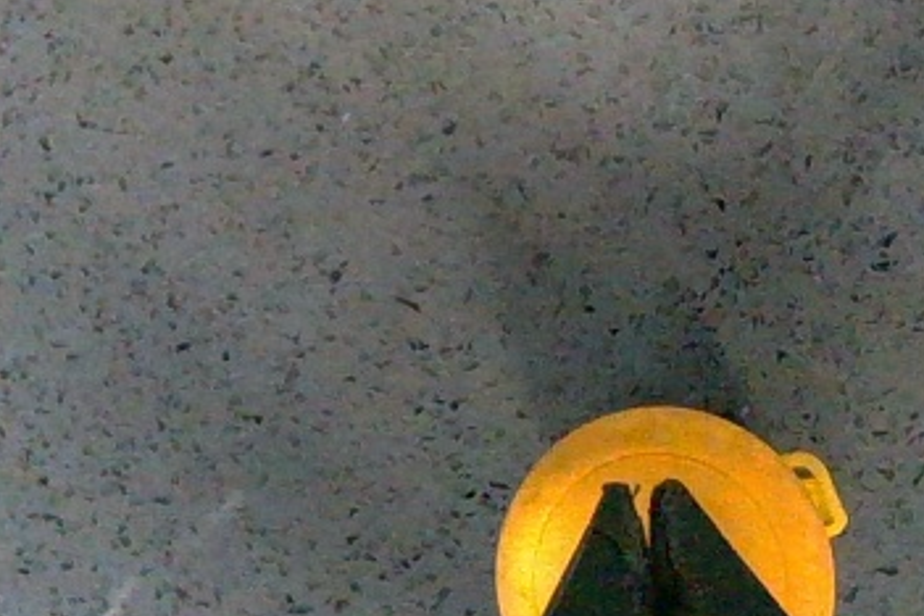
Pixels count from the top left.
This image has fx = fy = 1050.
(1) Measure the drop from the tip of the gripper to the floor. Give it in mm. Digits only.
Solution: 86
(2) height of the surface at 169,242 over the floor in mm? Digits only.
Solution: 0
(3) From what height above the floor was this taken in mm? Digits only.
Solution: 188
